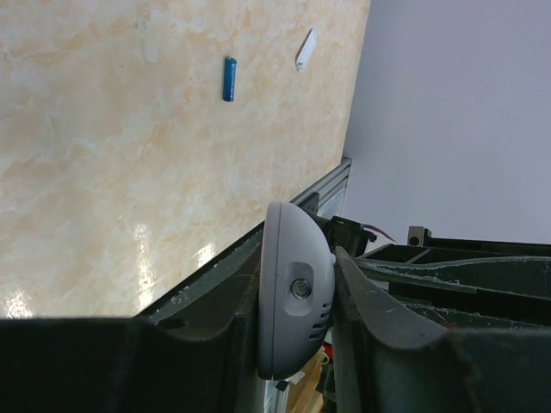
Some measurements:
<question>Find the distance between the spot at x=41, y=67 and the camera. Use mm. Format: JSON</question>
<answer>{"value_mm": 229}</answer>
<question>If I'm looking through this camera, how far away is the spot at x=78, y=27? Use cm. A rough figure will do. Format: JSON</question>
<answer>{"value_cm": 24}</answer>
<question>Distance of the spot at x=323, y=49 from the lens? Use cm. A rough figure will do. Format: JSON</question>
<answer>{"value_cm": 58}</answer>
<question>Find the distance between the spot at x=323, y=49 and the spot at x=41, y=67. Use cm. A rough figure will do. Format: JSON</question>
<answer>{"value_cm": 44}</answer>
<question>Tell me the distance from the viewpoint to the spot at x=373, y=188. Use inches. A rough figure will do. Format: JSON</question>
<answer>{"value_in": 36}</answer>
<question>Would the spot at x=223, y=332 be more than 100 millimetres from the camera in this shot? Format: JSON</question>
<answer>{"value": false}</answer>
